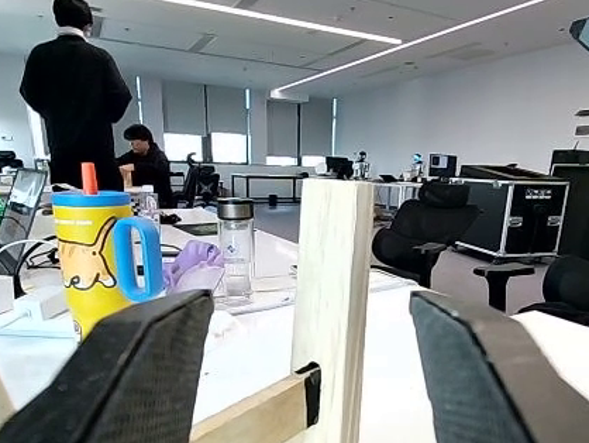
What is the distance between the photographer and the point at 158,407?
6.9cm

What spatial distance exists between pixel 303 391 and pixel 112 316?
0.434 ft

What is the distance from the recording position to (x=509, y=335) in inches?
2.69

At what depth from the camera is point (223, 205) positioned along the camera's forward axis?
0.744 metres

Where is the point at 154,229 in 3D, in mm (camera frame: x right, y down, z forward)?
(-160, 10, 494)

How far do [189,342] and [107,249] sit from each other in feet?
1.507

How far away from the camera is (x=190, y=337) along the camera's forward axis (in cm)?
8.6

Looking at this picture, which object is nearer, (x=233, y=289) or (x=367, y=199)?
(x=367, y=199)

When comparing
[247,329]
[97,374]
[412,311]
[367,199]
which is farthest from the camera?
[247,329]

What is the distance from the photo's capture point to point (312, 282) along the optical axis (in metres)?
0.210

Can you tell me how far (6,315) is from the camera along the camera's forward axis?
60.1cm

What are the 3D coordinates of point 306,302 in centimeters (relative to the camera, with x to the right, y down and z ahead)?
(0.6, 4.1, 21.0)

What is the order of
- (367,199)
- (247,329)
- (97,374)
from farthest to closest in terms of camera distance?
(247,329) > (367,199) > (97,374)

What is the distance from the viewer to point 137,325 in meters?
0.072

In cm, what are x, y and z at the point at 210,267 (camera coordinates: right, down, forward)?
(-13.7, 7.6, 69.5)

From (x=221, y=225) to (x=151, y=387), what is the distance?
0.693 m

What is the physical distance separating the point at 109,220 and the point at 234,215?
0.872ft

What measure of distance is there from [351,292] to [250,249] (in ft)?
1.887

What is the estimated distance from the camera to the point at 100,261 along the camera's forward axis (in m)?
0.500

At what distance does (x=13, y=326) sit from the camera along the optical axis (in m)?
0.592

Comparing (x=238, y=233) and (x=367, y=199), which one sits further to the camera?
(x=238, y=233)

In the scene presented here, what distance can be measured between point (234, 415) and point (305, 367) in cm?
4.8

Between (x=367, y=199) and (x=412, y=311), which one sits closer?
(x=412, y=311)
